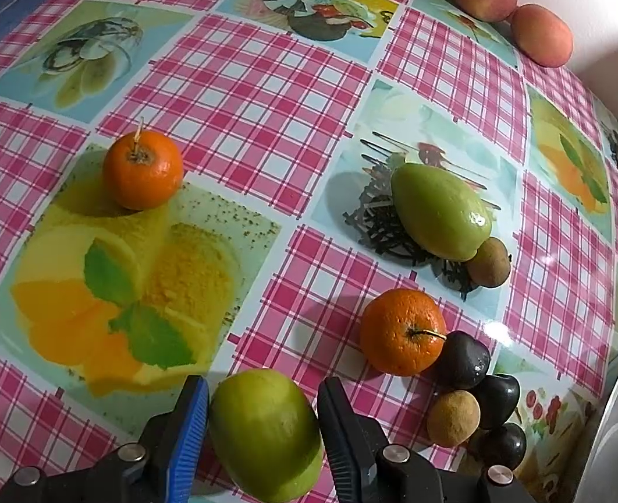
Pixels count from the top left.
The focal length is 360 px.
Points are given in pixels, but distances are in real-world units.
The direct distance between pixel [401, 208] and pixel [273, 175] works out to 6.4 cm.
Straight-line distance, pixel [247, 392] to pixel [97, 285]: 8.7 cm.
The z-distance from the camera to pixel [97, 285] is 13.9 cm.
Pixel [286, 192] lies at a distance from pixel [493, 124] of about 16.8 cm.
